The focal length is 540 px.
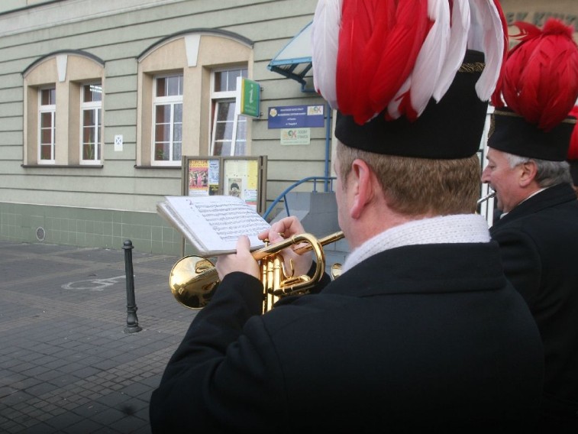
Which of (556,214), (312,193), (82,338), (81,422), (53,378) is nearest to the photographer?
(556,214)

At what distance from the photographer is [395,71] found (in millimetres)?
1069

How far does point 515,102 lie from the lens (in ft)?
6.82

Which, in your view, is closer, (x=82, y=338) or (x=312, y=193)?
(x=82, y=338)

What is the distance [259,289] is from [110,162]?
1112 cm

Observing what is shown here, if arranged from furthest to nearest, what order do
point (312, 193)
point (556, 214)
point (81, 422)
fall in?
point (312, 193), point (81, 422), point (556, 214)

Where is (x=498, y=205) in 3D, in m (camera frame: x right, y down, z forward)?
(0.90, -0.05, 2.31)

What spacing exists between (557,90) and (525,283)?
0.75 m

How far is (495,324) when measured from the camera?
1041mm

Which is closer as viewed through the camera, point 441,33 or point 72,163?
point 441,33

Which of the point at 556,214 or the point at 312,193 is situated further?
the point at 312,193

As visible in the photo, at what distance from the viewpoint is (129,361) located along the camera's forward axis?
16.2 feet

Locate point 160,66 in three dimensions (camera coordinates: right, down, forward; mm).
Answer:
(-2583, -3022, 10927)

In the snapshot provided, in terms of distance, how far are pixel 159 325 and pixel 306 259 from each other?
185 inches

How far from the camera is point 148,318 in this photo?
20.9 ft

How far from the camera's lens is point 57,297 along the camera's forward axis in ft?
24.4

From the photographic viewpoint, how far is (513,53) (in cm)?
219

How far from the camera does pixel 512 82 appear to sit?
6.83 ft

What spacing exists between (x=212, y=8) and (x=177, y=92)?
1.92 m

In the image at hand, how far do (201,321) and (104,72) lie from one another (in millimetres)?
11582

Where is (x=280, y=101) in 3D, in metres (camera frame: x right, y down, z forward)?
(-0.15, -2.04, 9.53)

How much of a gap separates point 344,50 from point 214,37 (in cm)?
970

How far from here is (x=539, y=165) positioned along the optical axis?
2.09m
